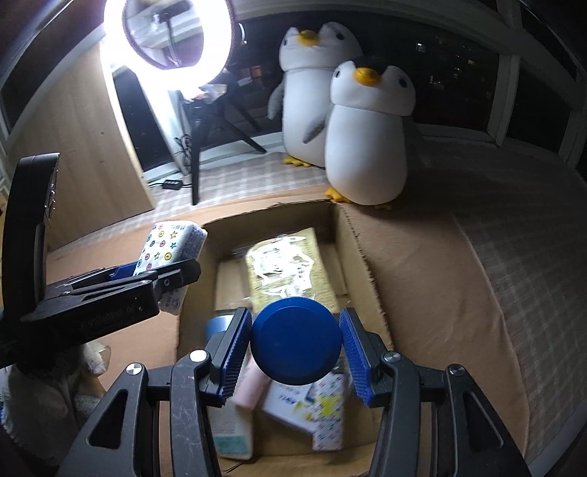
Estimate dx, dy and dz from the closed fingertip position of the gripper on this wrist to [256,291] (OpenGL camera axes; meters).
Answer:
(-0.039, 0.000, -0.092)

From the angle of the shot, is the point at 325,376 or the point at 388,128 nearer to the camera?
the point at 325,376

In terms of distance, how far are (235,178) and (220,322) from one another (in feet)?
1.015

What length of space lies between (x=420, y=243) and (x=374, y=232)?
0.216 feet

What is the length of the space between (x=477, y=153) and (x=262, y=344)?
0.646 m

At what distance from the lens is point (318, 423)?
145mm

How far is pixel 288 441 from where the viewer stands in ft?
0.521

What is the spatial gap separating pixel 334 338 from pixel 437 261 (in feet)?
0.733

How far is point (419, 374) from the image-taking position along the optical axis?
0.063 meters

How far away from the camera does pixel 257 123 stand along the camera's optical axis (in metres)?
0.451

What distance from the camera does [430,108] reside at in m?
0.419

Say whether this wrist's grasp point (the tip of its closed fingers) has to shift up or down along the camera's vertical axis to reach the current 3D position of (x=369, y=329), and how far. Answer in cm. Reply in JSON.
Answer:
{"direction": "down", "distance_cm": 3.0}

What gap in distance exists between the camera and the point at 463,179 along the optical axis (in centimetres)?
33.9

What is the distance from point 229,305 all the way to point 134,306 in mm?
163

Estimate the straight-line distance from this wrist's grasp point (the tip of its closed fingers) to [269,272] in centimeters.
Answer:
10.7

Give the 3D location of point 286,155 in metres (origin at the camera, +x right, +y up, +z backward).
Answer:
(-0.017, 0.210, -0.447)

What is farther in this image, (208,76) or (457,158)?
(457,158)

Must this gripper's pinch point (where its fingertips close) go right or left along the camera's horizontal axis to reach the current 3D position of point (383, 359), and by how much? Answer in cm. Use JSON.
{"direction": "right", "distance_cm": 3.2}

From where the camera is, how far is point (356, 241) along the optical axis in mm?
211

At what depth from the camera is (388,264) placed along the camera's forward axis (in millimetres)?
260

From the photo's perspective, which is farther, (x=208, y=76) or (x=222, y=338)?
(x=208, y=76)

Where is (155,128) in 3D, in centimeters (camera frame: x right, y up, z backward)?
(-32.9, 29.9, -40.2)

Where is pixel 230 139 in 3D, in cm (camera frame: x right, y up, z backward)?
(-15.2, 27.5, -47.9)

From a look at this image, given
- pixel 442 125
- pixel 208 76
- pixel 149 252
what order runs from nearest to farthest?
pixel 149 252, pixel 208 76, pixel 442 125

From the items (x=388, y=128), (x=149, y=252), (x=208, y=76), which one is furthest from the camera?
(x=208, y=76)

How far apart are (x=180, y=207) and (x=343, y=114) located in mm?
338

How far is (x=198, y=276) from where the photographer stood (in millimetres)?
168
